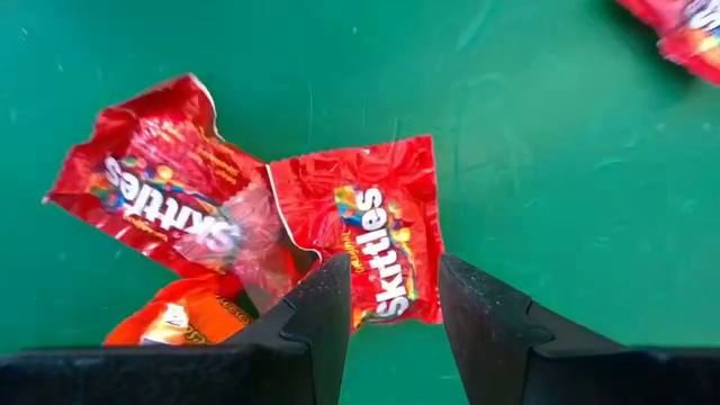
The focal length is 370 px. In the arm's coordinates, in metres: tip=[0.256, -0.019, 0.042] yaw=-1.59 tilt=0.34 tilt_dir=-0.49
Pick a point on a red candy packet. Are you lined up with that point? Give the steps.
Red candy packet: pixel (356, 192)
Going straight down, the gripper lands at: (376, 251)
Gap right in the picture ≈ -0.007 m
Gap up in the picture ≈ 0.023 m
Picture right, in the arm's axes = (cos(yaw), sin(yaw)) = (cos(-1.59), sin(-1.59)) = (-0.019, -1.000)
Picture up, in the arm's axes = (-sin(yaw), cos(yaw)) = (1.000, -0.019)
Move = gap right · picture right + gap up · picture up = -0.007 · (-0.019, -1.000) + 0.023 · (1.000, -0.019) = (0.023, 0.007) m
New position = tip + move = (0.256, -0.019) + (0.023, 0.007) = (0.279, -0.012) m
Length of the move = √(0.023² + 0.007²) = 0.024 m
Lined up (within 0.02 m)? 0.024 ≥ 0.02, so no
